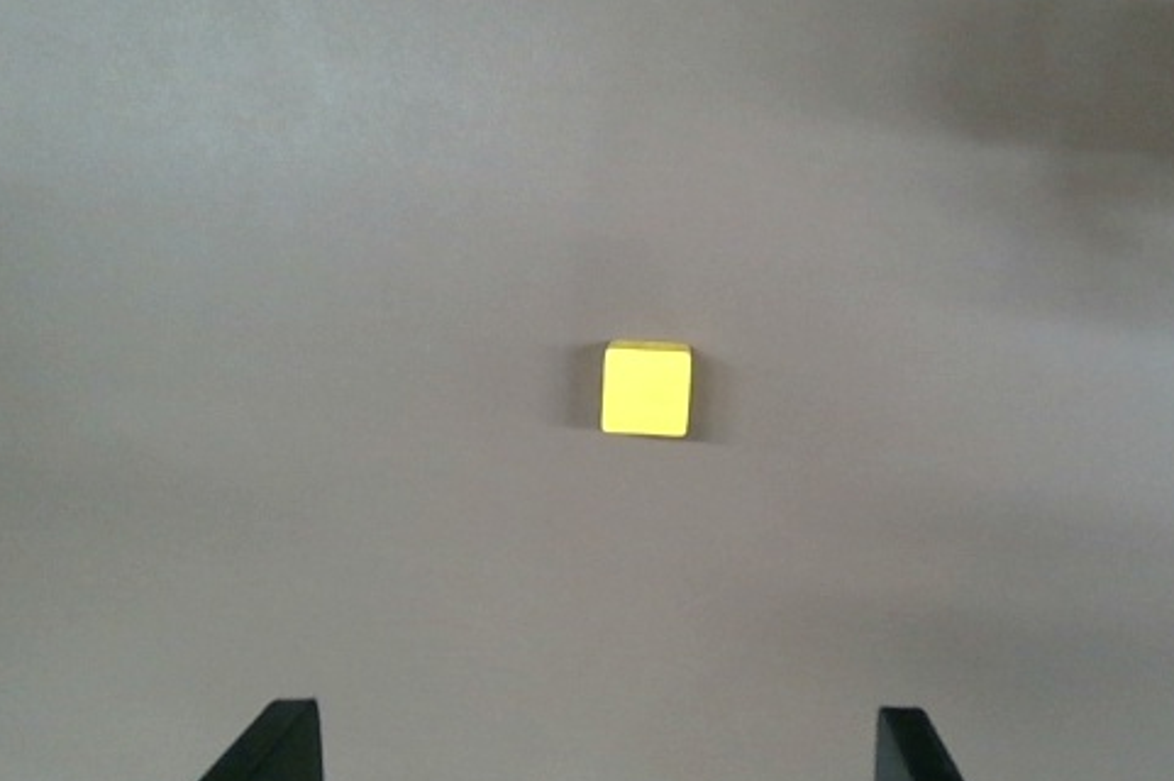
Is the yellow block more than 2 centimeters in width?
Yes.
